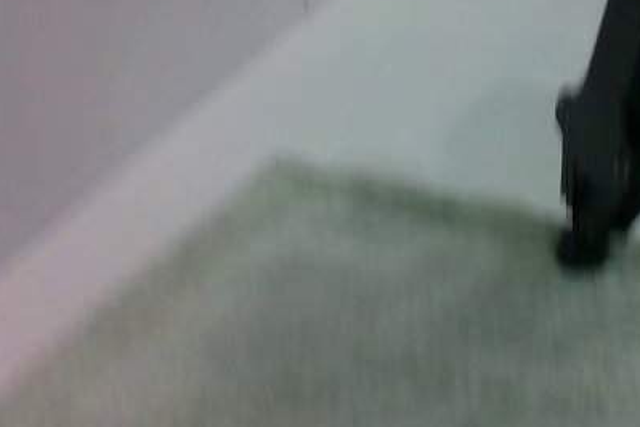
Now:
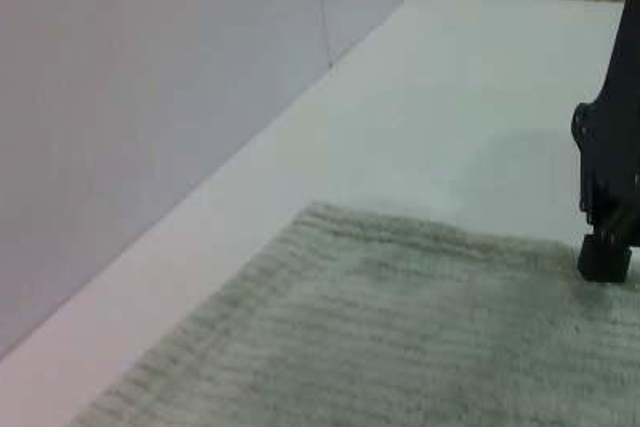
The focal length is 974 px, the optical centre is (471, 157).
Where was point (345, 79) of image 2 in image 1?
[319, 29]
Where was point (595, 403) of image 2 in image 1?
[543, 369]
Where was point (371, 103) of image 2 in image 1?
[343, 55]
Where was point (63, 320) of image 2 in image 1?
[19, 262]
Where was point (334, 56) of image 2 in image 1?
[309, 6]
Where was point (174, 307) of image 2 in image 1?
[131, 254]
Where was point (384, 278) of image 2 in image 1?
[344, 235]
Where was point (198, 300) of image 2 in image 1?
[156, 249]
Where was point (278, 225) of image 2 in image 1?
[241, 176]
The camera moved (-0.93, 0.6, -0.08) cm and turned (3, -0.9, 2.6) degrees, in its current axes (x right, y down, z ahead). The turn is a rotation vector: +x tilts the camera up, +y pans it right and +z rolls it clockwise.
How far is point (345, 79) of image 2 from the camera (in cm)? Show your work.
Same point in image 1: (319, 29)
Lens distortion: small
Without the rotation = (319, 29) rotated by (-3, 0.9, -2.6) degrees = (331, 87)
Parallax in x = 331 - 345 = -14 px
Pixels from centre = 331 - 471 = -140 px
Depth = (focal length * move right - pixels from centre * move ahead) / parallax = (974 * (-0.93) - (-140) * (-0.08)) / (-14) = (-905.82 - 11.2) / (-14) = -917.02 / (-14) = 65.5 cm
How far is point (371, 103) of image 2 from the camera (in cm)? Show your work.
Same point in image 1: (343, 55)
Lens distortion: small
Without the rotation = (343, 55) rotated by (-3, 0.9, -2.6) degrees = (356, 112)
Parallax in x = 356 - 371 = -15 px
Pixels from centre = 356 - 471 = -115 px
Depth = (focal length * move right - pixels from centre * move ahead) / parallax = (974 * (-0.93) - (-115) * (-0.08)) / (-15) = (-905.82 - 9.2) / (-15) = -915.02 / (-15) = 61.0 cm
